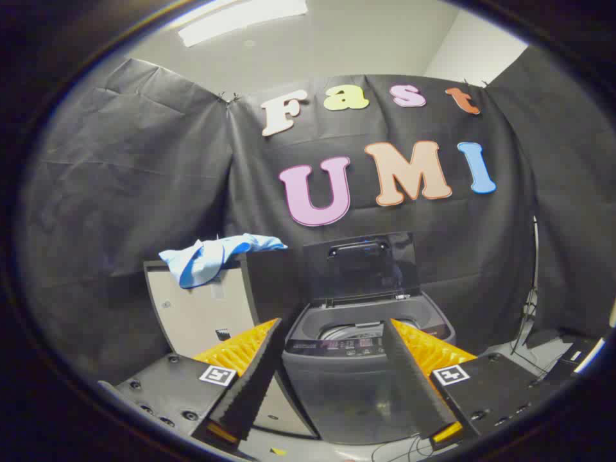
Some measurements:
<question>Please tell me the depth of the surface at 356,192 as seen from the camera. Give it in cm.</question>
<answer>Approximately 79.1 cm.</answer>
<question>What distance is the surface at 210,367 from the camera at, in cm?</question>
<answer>It's roughly 6.9 cm from the lens.</answer>
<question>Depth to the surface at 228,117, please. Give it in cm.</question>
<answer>About 93.2 cm.</answer>
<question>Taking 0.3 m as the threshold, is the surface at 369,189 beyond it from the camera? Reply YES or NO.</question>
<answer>YES.</answer>
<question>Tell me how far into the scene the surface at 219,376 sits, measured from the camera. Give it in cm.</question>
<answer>I'd say 6.4 cm.</answer>
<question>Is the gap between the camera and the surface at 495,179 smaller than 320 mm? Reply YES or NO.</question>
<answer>NO.</answer>
